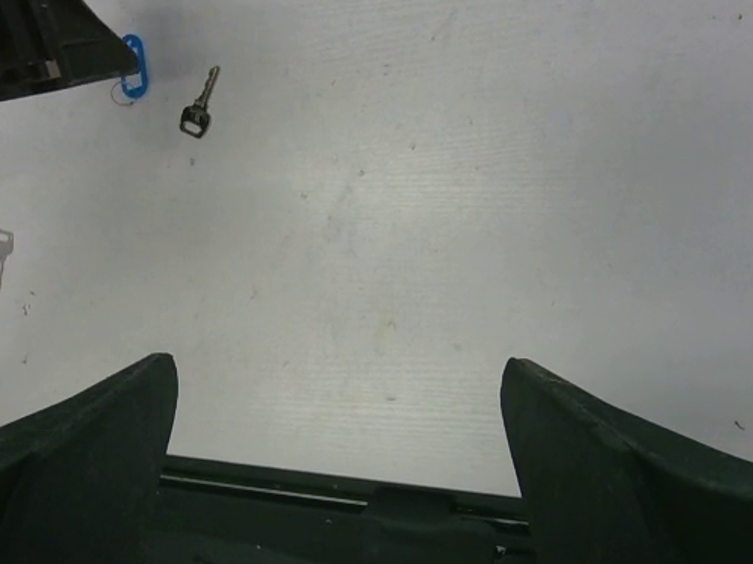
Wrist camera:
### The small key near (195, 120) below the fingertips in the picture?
No.

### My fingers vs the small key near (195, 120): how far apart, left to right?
4.3 inches to the left.

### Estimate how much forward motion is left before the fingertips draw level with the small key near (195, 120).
Roughly 11.6 inches.

